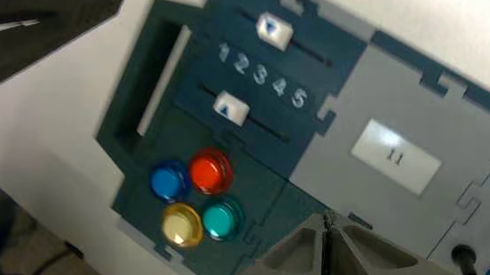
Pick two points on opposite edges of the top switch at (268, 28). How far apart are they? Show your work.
Actual size ≈ 2.2 cm
Endpoints: (257, 22), (289, 39)
Apparent size = √((289 − 257)² + (39 − 22)²) = 36 px
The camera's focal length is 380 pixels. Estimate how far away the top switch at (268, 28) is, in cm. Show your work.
Distance from the camera = focal length × actual size ÷ apparent size = 380 × 2.2 ÷ 36 = 23.2 cm
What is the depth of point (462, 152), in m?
0.220
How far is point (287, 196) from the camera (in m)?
0.252
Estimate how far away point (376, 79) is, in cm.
22.8
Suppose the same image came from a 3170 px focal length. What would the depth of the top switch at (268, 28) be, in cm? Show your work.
Distance from the camera = focal length × actual size ÷ apparent size = 3170 × 2.2 ÷ 36 = 193.7 cm
